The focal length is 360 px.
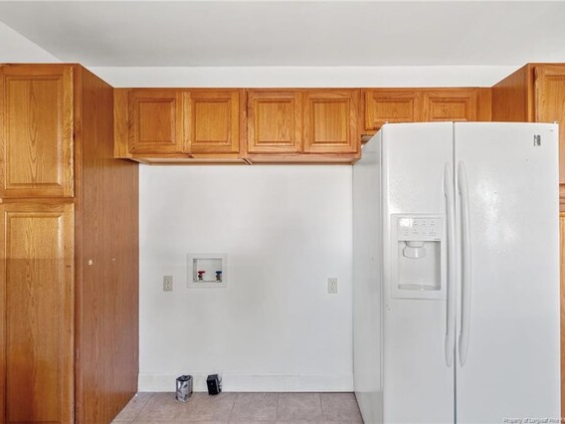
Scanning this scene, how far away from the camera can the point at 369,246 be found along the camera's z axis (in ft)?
6.49

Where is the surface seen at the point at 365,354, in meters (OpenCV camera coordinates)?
(0.50, 0.85, 2.13)

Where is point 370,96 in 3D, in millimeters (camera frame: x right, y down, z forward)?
(564, -741, 2285)

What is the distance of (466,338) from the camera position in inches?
62.6

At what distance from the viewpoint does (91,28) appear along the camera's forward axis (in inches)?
78.9

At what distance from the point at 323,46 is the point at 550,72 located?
4.02 feet

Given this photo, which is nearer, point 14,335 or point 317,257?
point 14,335

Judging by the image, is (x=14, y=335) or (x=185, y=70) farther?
(x=185, y=70)

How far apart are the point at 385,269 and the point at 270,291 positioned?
115 cm

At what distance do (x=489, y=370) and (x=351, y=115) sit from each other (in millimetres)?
1567

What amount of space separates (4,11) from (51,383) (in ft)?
6.24

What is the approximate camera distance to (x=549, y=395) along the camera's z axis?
1608 mm

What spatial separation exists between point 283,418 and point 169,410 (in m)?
0.75

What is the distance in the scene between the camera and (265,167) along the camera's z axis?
2.61 meters

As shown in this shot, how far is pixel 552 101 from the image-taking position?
1.84 metres

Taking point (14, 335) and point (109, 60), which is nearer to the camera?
point (14, 335)

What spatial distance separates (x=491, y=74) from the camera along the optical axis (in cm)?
246

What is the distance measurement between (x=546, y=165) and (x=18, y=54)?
2.85 meters

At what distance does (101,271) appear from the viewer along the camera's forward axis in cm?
214

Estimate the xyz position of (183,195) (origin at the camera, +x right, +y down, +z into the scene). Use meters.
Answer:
(-0.72, -0.12, 2.63)

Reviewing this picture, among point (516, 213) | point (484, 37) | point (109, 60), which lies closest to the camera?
point (516, 213)

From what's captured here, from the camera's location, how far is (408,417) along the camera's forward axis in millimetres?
1631

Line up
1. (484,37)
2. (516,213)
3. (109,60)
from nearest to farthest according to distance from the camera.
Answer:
(516,213) < (484,37) < (109,60)
